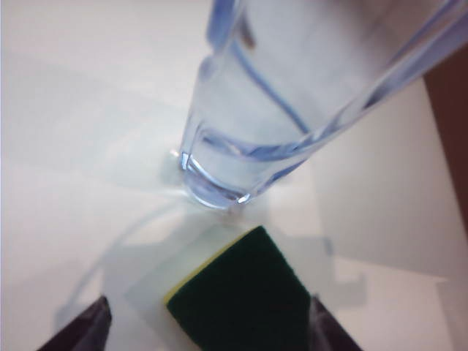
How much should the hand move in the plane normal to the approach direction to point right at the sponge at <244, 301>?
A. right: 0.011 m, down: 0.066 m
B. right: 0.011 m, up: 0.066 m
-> A.
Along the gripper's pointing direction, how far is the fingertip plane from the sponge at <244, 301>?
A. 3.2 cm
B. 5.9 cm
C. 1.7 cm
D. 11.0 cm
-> B.
